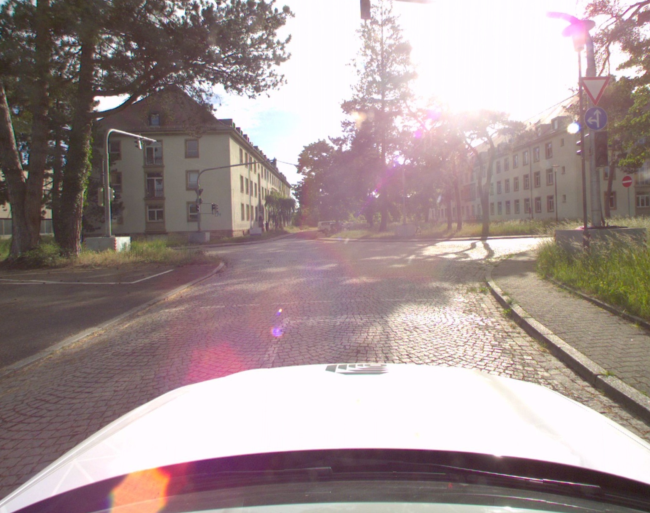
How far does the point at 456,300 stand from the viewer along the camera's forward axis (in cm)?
710

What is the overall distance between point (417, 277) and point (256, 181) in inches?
1951

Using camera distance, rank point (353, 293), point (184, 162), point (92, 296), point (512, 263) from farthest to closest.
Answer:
point (184, 162), point (512, 263), point (92, 296), point (353, 293)

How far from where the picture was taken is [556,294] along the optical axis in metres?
6.70

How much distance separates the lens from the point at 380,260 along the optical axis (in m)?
14.3

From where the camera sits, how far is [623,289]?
540 cm

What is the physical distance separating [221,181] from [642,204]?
49.1 m

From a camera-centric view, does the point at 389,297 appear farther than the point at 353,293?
No

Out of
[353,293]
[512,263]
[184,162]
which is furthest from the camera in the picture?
[184,162]

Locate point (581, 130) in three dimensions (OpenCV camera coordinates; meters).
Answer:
(5.40, -2.60, 7.31)

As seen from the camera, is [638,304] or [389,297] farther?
[389,297]

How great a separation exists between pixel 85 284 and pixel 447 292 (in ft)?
30.5

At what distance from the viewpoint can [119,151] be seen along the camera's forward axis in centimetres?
4162

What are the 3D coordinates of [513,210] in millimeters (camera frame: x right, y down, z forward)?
(30012, -7268, 57090)

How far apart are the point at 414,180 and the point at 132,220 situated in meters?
30.7

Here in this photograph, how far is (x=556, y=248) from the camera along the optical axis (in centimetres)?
954

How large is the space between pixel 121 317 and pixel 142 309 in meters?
0.73

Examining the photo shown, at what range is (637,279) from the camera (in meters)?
5.77

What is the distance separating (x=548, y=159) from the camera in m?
46.7

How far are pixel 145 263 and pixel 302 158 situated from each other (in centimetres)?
3829

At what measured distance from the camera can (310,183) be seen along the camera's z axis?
1909 inches

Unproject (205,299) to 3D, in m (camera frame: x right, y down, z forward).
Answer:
(-2.48, 0.86, 8.16)

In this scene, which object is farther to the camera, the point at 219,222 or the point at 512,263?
the point at 219,222
